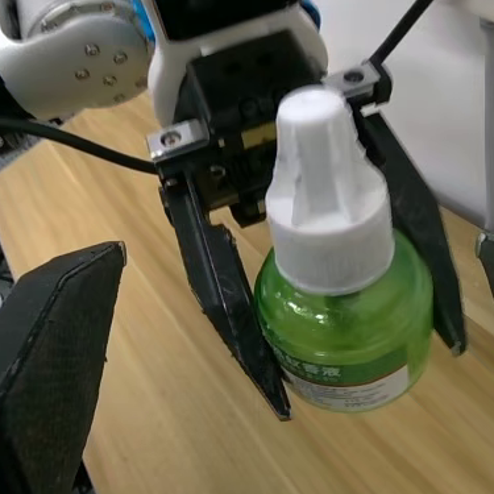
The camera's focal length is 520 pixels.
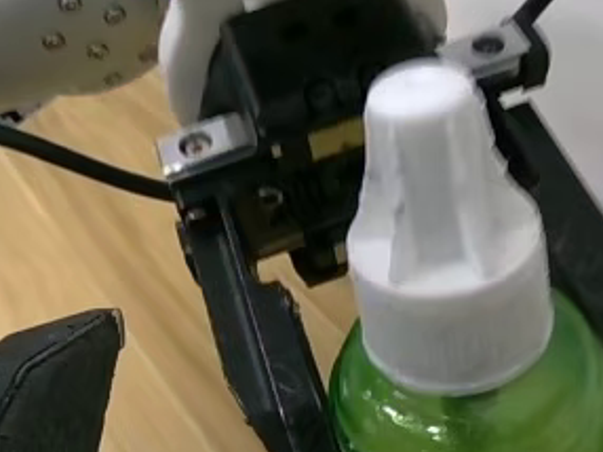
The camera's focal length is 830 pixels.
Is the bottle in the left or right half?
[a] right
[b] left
a
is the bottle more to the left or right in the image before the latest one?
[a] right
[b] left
a
